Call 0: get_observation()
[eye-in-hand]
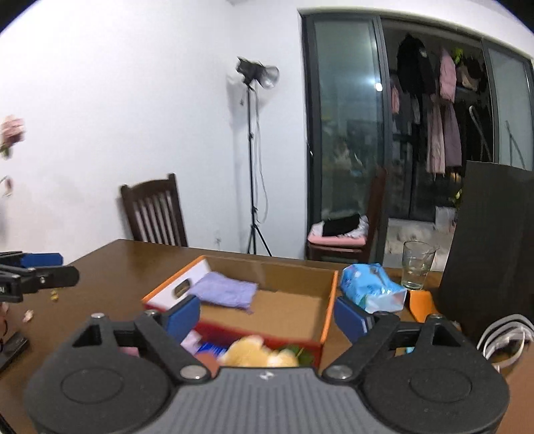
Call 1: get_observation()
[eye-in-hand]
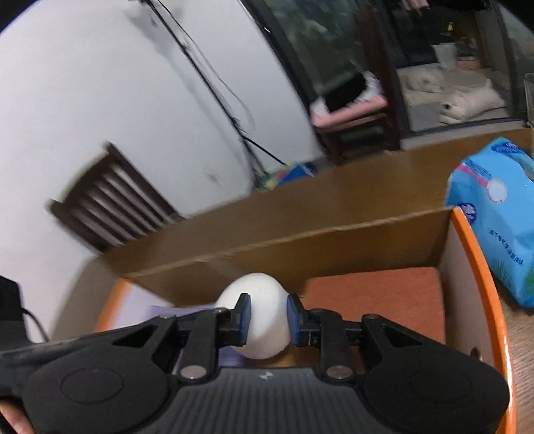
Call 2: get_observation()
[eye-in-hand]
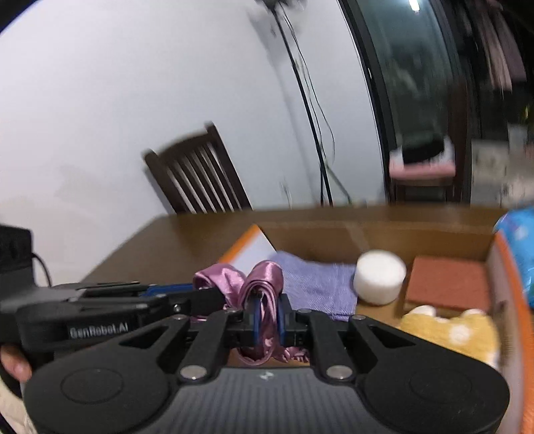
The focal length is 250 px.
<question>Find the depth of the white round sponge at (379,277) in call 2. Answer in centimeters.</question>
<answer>24</answer>
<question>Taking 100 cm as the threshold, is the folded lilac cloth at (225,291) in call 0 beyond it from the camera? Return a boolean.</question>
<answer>false</answer>
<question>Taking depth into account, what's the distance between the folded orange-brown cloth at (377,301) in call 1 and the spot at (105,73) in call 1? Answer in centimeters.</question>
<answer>135</answer>
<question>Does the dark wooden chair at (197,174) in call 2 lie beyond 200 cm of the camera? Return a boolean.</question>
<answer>false</answer>
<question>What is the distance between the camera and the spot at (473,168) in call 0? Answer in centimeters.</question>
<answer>37</answer>
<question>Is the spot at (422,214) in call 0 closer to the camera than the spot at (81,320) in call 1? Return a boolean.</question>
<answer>false</answer>
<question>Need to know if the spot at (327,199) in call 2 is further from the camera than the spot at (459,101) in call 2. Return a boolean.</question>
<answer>true</answer>
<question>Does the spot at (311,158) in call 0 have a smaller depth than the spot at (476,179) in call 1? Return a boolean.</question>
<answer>false</answer>
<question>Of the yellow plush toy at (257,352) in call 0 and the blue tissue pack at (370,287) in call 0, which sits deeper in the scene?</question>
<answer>blue tissue pack</answer>
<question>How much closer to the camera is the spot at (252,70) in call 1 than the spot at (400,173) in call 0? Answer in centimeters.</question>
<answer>179</answer>
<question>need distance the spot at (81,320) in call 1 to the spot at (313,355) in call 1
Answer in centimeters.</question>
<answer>51</answer>
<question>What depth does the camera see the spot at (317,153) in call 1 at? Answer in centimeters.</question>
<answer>164</answer>
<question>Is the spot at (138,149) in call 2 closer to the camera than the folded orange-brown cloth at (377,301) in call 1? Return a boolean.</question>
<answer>false</answer>
